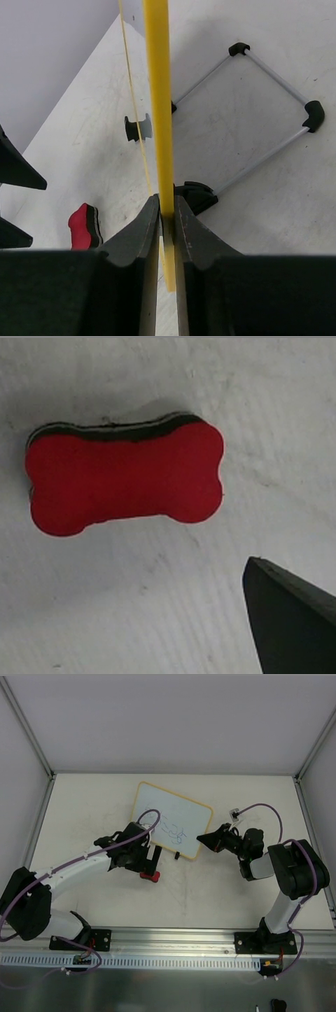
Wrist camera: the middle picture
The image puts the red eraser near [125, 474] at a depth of 18.6cm.
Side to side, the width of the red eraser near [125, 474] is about 3.5cm.
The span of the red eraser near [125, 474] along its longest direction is 6.9cm.
